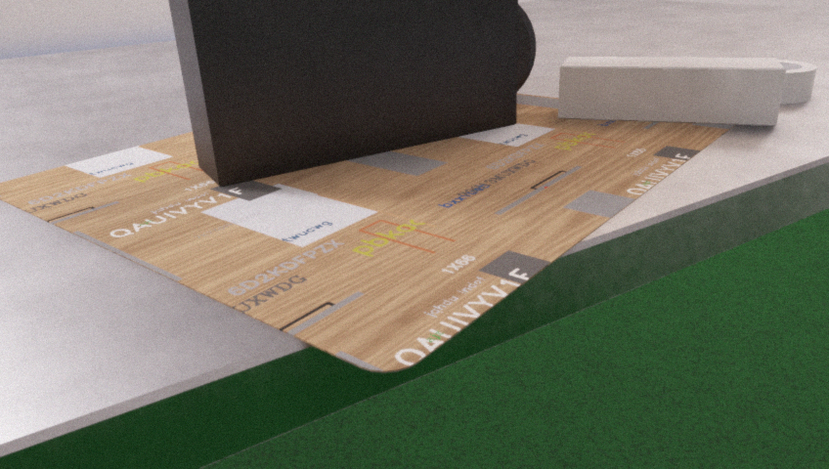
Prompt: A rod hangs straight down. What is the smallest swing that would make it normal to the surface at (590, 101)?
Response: roughly 90 deg

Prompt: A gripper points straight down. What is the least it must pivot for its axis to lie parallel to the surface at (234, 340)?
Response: roughly 90 deg

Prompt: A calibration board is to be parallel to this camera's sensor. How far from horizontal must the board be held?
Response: roughly 66 deg

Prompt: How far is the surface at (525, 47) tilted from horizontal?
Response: roughly 90 deg

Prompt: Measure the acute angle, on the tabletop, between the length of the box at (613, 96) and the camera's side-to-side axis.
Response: roughly 19 deg

